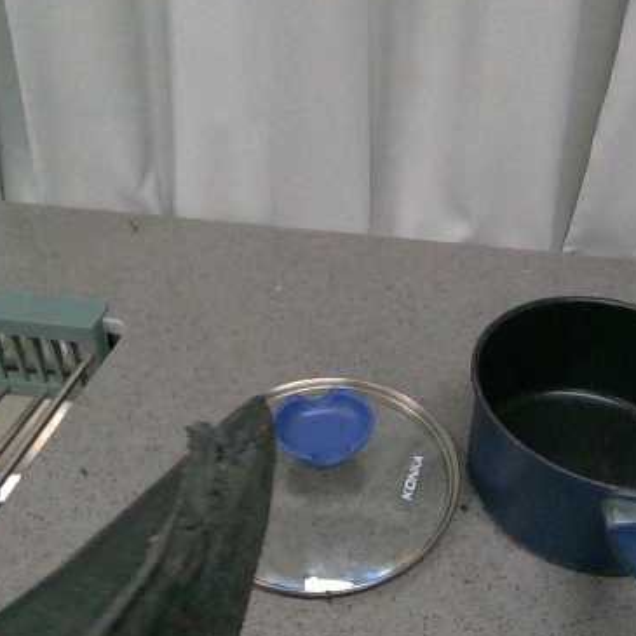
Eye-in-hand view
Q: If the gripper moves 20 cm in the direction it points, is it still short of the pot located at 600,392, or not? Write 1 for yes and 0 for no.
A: 1
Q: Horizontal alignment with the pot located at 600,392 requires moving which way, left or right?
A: right
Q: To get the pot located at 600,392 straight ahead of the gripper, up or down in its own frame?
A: down
